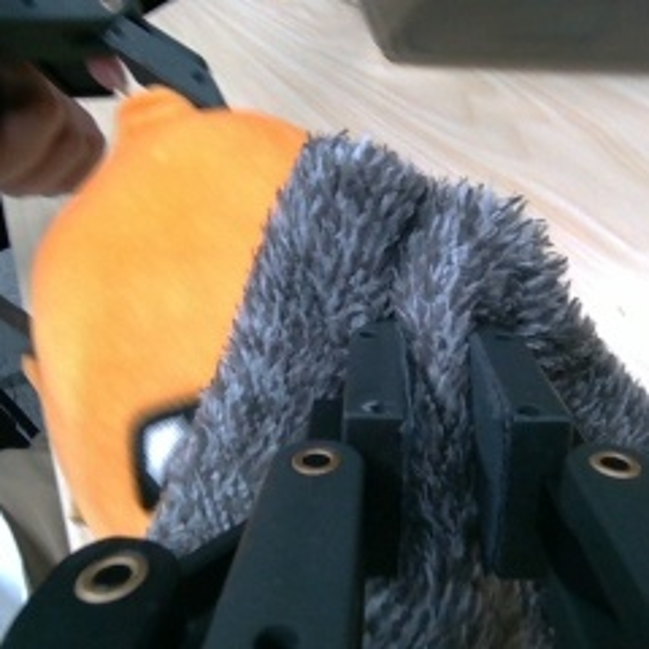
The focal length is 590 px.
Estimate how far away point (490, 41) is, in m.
0.290
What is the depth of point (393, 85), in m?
0.321
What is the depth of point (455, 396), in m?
0.088
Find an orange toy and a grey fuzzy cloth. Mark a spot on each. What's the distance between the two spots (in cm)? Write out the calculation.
Orange toy: at (131, 336), depth ≈ 13.1 cm
Grey fuzzy cloth: at (355, 269), depth ≈ 9.2 cm
Gap across the image ≈ 5.2 cm
Depth gap = 13.1 − 9.2 = 3.9 cm
Distance = √(gap across the image² + depth gap²) = √(5.2² + 3.9²) = 6.5 cm
